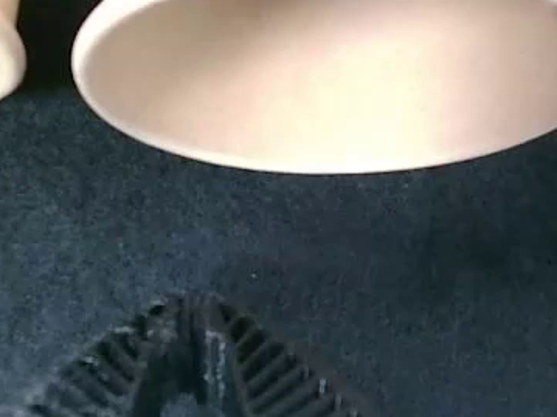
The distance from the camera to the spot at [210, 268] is 16.5 centimeters.
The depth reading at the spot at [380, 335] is 16.6 centimeters.
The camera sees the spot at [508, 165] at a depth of 17.5 centimeters.
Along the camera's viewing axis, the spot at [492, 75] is 14.3 centimeters out.
